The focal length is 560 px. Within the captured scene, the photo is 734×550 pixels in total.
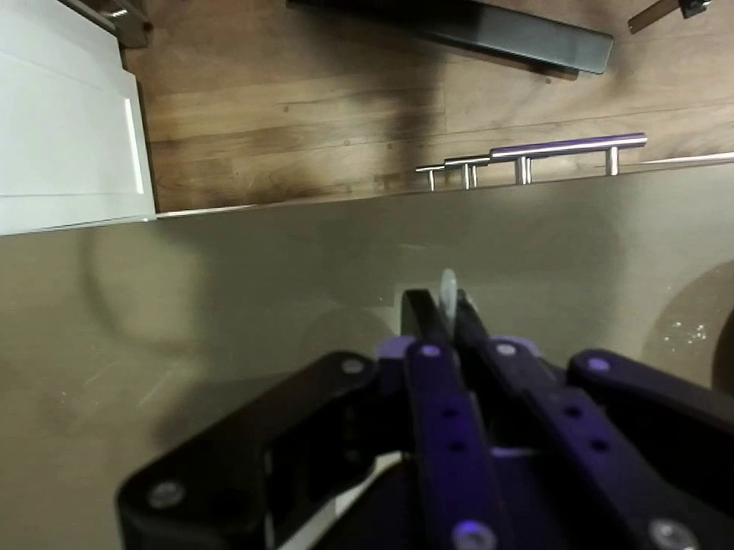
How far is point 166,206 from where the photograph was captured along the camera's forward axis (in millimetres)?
1264

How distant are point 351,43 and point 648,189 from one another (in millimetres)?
993

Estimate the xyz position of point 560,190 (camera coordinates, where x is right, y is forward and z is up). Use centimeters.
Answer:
(12.2, 36.0, 5.3)

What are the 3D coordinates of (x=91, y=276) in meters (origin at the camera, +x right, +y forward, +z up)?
(-0.181, 0.360, -0.001)

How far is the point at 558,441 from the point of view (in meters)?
0.092

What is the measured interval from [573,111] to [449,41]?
32.0 cm

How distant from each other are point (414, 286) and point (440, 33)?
940 mm

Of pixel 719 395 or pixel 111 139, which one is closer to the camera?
pixel 719 395

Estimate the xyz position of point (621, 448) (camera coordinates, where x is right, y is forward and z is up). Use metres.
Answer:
(0.040, 0.090, -0.027)

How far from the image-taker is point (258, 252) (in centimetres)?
36.1

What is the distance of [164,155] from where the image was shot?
124.2 centimetres

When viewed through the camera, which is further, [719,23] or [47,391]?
[719,23]

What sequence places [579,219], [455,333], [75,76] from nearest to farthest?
[455,333], [579,219], [75,76]

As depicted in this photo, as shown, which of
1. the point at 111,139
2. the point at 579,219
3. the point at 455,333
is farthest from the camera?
the point at 111,139

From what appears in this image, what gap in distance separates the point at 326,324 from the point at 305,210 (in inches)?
2.99

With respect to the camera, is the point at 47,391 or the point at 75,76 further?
the point at 75,76

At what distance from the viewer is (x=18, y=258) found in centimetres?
35.6

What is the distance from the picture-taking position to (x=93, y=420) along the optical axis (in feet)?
1.230

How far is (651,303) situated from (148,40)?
46.61 inches

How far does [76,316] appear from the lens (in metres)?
0.364

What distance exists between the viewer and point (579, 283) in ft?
1.214

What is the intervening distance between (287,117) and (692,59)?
0.888m

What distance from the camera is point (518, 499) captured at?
87mm
